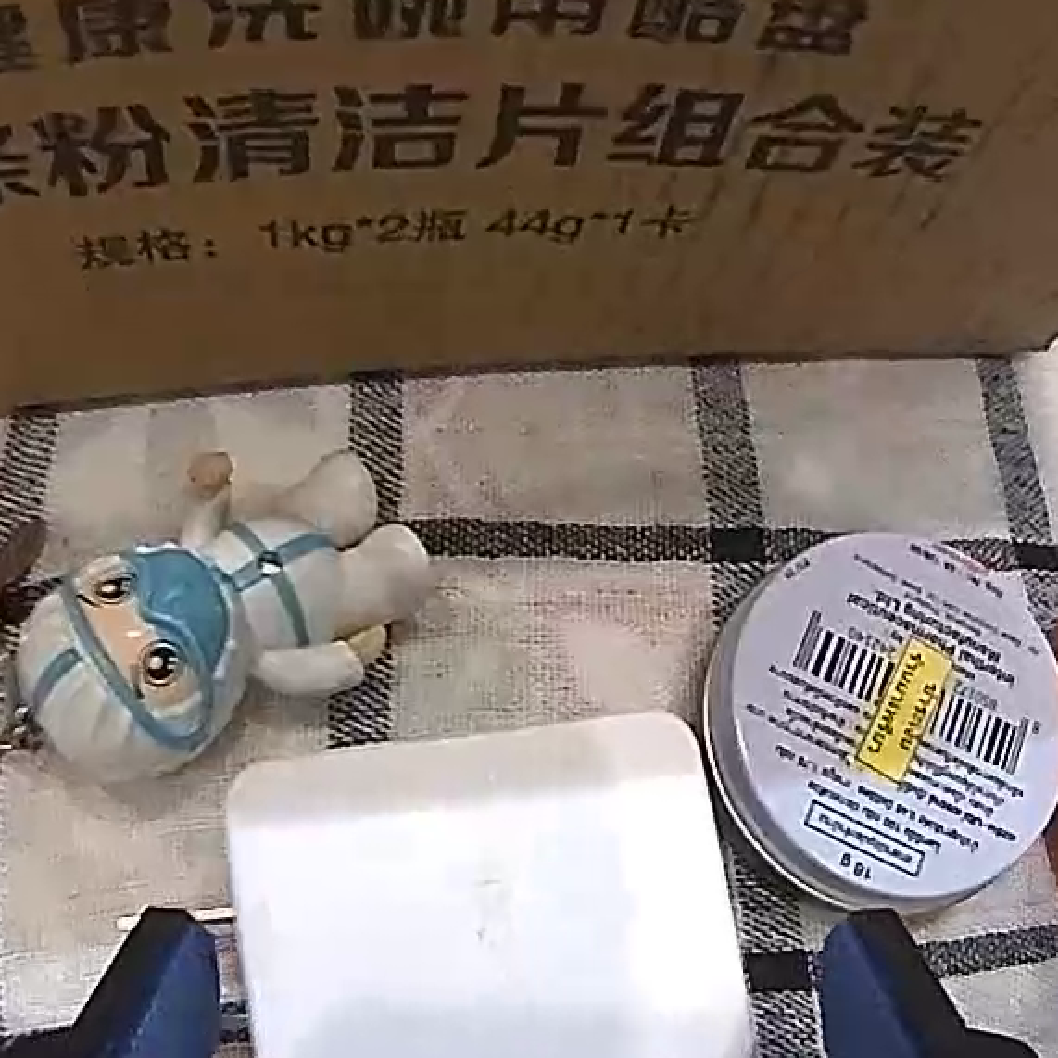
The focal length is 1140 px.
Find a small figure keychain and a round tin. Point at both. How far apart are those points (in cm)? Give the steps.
Small figure keychain: pixel (138, 654), depth ~ 12.1 cm
Round tin: pixel (879, 695), depth ~ 13.7 cm
Difference across the image ~ 8.7 cm
Depth difference = 13.7 - 12.1 = 1.6 cm
Distance = sqrt(difference across the image**2 + depth difference**2) = sqrt(8.7**2 + 1.6**2) = 8.8 cm
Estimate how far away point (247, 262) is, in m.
0.126
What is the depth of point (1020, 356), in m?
0.180
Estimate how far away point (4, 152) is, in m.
0.099
